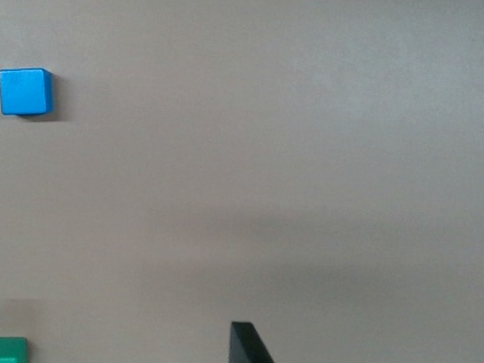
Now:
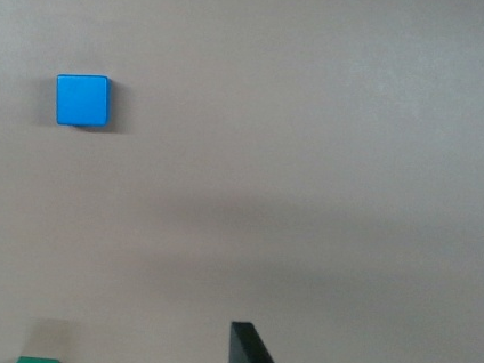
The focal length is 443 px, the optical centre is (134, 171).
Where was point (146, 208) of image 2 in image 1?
[94, 188]
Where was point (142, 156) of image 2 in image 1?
[85, 141]
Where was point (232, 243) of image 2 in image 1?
[175, 215]
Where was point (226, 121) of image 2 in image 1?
[159, 103]
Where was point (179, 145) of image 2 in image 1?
[119, 128]
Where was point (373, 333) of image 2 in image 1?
[313, 289]
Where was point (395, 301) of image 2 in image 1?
[329, 257]
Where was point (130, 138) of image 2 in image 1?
[74, 125]
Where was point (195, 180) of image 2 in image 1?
[136, 159]
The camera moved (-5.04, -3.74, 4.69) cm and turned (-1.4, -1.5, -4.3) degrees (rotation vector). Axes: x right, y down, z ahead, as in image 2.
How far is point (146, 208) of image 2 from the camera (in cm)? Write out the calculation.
Same point in image 1: (94, 188)
Lens distortion: small
Without the rotation = (94, 188) rotated by (1.4, 1.5, 4.3) degrees = (105, 175)
Parallax in x = 105 − 146 = -41 px
Pixels from centre = 105 − 134 = -29 px
Depth = (focal length × move right − pixels from centre × move ahead) / parallax = (443 × (-5.04) − (-29) × 4.69) / (-41) = (-2232.72 − (-136.01)) / (-41) = -2096.71 / (-41) = 51.1 cm
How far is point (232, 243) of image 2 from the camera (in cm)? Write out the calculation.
Same point in image 1: (175, 215)
Lens distortion: small
Without the rotation = (175, 215) rotated by (1.4, 1.5, 4.3) degrees = (184, 208)
Parallax in x = 184 − 232 = -48 px
Pixels from centre = 184 − 134 = 50 px
Depth = (focal length × move right − pixels from centre × move ahead) / parallax = (443 × (-5.04) − 50 × 4.69) / (-48) = (-2232.72 − 234.5) / (-48) = -2467.22 / (-48) = 51.4 cm
